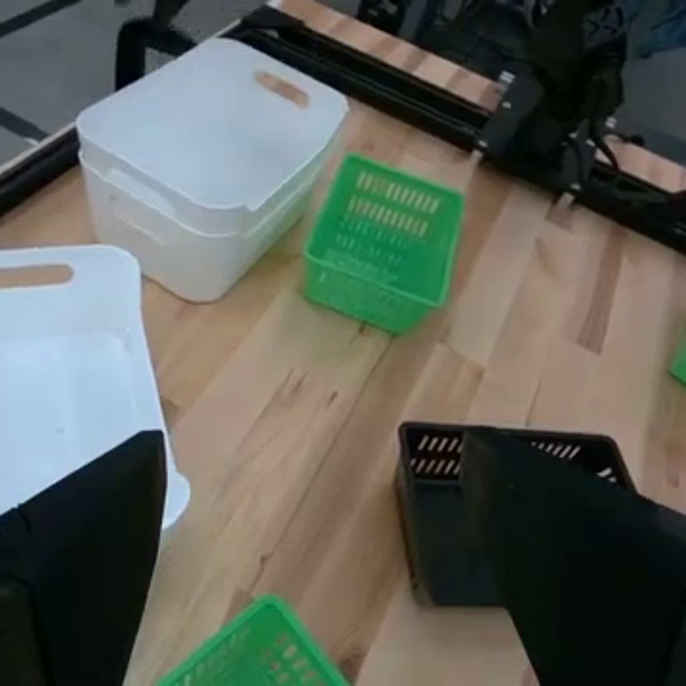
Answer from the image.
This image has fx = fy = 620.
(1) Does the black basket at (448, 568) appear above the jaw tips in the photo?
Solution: No.
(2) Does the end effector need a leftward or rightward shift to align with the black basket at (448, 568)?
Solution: Relative to my fingers, the black basket at (448, 568) is on my right.
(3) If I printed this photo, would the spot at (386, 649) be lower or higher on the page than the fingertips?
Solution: In the photo, the spot at (386, 649) appears lower than the fingertips.
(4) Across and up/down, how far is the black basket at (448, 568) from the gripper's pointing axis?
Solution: Aligning the claw with the black basket at (448, 568) in gripper coordinates takes 11.2 centimetres right and 21.3 centimetres down.
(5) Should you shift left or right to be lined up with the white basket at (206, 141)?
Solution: Relative to the end effector, the white basket at (206, 141) falls on the left.
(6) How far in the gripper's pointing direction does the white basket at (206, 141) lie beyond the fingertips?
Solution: Only counting the approach direction, the white basket at (206, 141) is forward of the fingertip plane by 36.8 centimetres.
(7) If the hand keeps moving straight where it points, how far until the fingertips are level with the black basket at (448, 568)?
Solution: To be level with the black basket at (448, 568), the gripper must still advance 22.8 centimetres.
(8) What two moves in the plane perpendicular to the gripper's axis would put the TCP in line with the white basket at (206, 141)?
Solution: The alignment correction needed for the white basket at (206, 141) in the end effector's frame is 4.8 centimetres left and 4.4 centimetres up.
